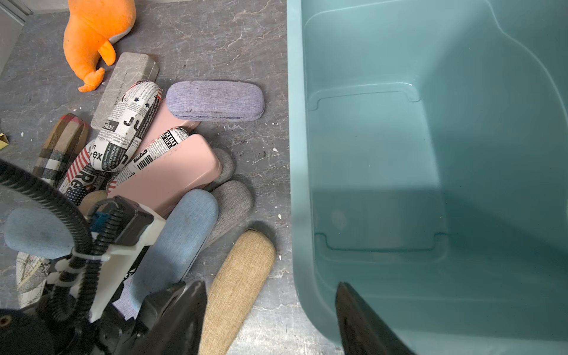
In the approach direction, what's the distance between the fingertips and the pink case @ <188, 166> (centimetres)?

19.8 centimetres ahead.

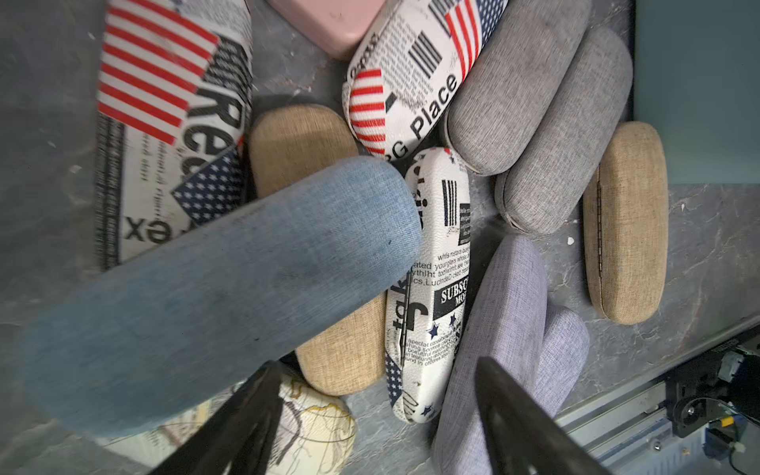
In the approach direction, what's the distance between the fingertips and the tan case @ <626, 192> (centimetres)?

13.4 centimetres ahead.

